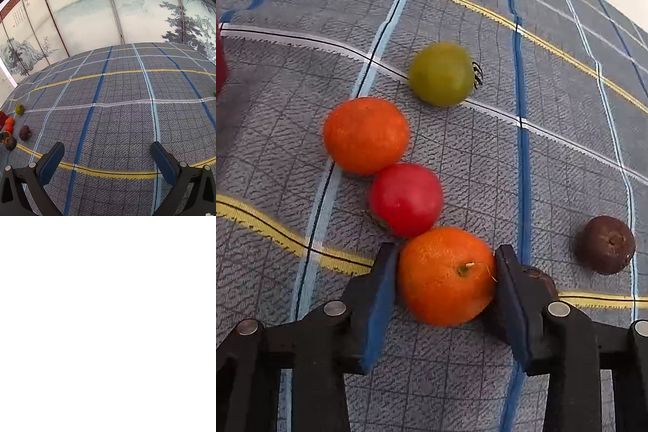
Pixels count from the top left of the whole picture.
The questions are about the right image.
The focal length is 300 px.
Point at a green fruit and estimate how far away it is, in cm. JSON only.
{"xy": [441, 81], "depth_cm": 14.9}
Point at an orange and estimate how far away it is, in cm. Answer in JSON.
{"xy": [446, 274], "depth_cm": 10.1}
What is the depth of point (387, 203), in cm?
11.4
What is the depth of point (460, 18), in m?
0.221
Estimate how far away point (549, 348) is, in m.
0.062
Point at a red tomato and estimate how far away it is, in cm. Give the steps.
Position in the image: (405, 199)
Opposite edges: (379, 173), (435, 223)
Apparent size = sqrt((435 - 379)**2 + (223 - 173)**2) = 75 px
Physical size ~ 3.0 cm
Depth = focal length * physical size / apparent size = 300 * 3.0 / 75 = 12.0 cm
